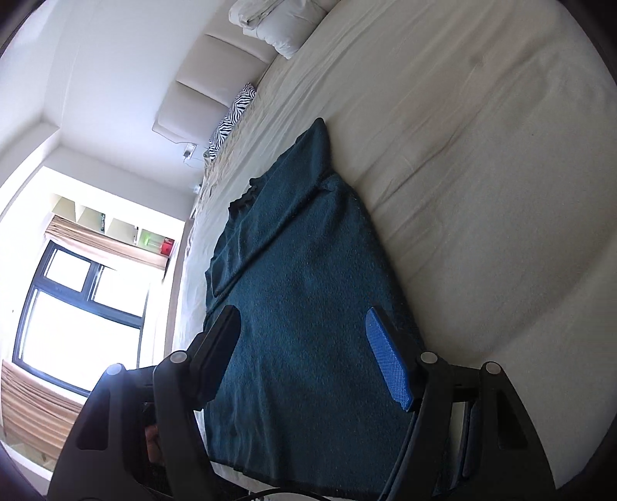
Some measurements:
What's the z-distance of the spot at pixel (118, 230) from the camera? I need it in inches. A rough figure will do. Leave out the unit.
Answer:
94
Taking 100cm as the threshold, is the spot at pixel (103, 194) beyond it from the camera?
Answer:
yes
